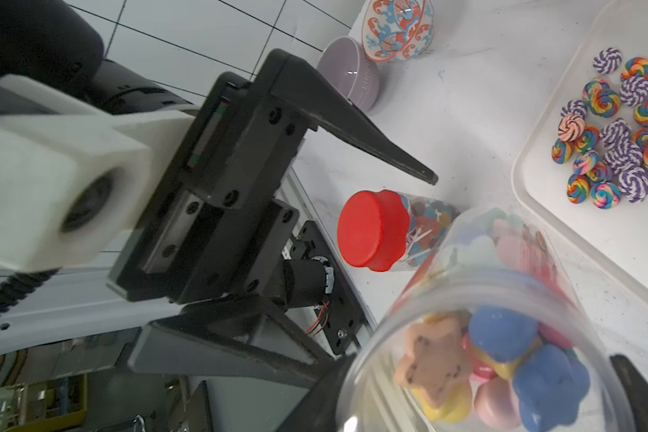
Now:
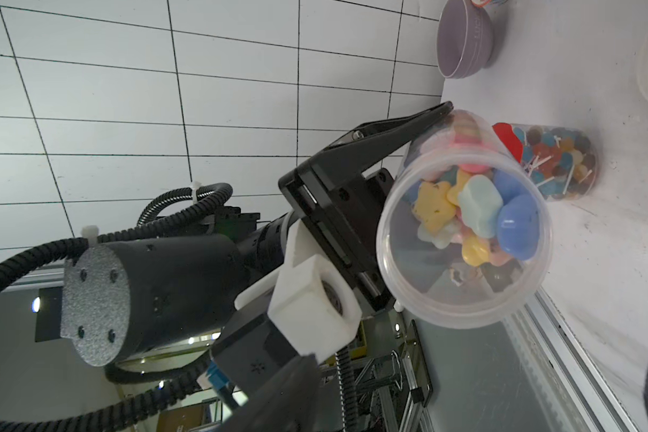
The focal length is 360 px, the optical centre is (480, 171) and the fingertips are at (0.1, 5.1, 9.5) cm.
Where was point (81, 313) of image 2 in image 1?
out of view
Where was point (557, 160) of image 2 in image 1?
[436, 234]
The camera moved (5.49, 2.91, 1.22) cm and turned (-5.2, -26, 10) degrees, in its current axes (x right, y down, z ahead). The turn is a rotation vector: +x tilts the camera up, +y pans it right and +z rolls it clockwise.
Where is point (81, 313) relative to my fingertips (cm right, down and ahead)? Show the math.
Same point in image 1: out of view, so can't triangulate
Depth by eye ≈ 18.2 cm
Right of the camera ≈ -20.3 cm
Down from the camera ≈ 6.7 cm
Offset = (right, down, depth) - fingertips = (-20.3, 6.7, 18.2) - (0.1, 5.1, 9.5) = (-20.4, 1.6, 8.7) cm
Is that point where the fingertips would close? no
